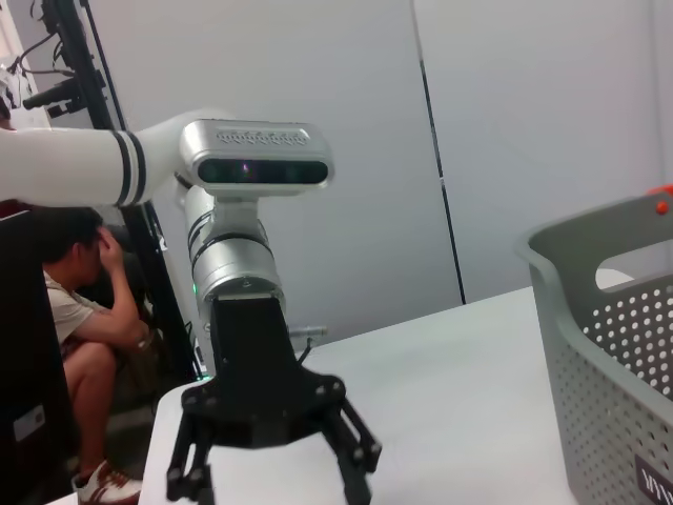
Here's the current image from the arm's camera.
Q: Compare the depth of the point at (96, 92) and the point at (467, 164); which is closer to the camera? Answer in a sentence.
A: The point at (467, 164) sits closer.
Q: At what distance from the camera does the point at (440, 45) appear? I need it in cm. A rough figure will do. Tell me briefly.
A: Roughly 81 centimetres.
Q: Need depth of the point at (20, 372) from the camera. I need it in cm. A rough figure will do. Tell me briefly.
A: 81 centimetres from the camera.
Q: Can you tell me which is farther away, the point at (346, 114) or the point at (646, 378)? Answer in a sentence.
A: That's the point at (346, 114).
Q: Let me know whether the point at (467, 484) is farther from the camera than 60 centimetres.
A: No.
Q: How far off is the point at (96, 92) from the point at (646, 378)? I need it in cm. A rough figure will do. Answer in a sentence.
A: That's roughly 92 centimetres.
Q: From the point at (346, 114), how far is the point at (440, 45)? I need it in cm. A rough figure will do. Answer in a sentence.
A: It's about 15 centimetres.
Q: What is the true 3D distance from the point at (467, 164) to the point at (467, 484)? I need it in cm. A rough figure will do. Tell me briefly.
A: About 48 centimetres apart.
